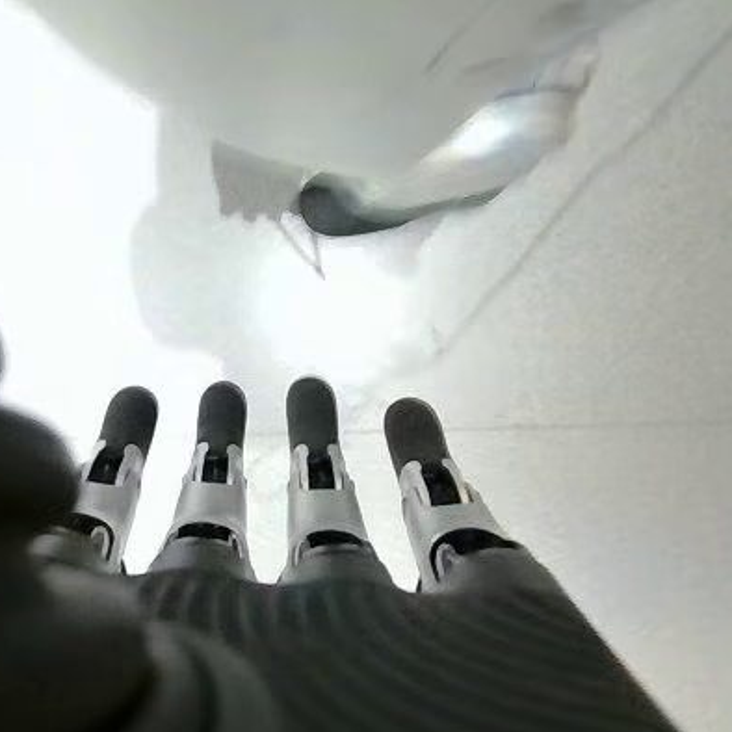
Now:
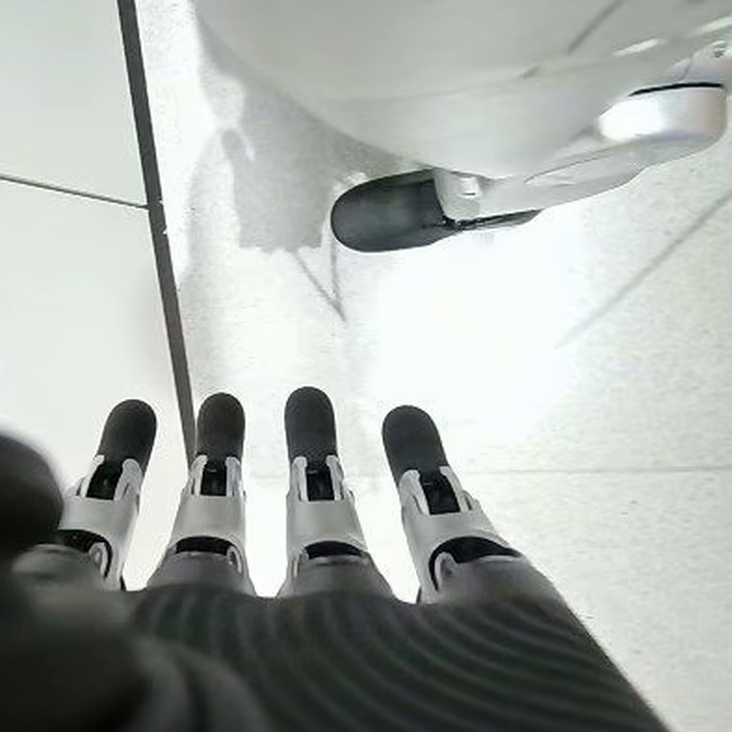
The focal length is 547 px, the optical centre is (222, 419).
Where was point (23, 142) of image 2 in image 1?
out of view
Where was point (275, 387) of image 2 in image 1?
out of view
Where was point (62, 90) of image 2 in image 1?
out of view
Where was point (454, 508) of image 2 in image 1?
on the gripper
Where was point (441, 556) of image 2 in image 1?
on the gripper
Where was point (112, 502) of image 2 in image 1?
on the gripper
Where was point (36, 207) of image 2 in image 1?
out of view
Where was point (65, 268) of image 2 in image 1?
out of view
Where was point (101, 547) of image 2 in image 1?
on the gripper
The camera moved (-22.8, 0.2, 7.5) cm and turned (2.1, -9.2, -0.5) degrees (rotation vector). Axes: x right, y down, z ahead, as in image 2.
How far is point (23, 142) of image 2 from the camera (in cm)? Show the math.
In image 1: out of view, so can't triangulate
Depth by eye ≈ 32.8 cm
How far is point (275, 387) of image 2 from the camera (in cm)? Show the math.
In image 1: out of view, so can't triangulate
Depth by eye ≈ 56.2 cm
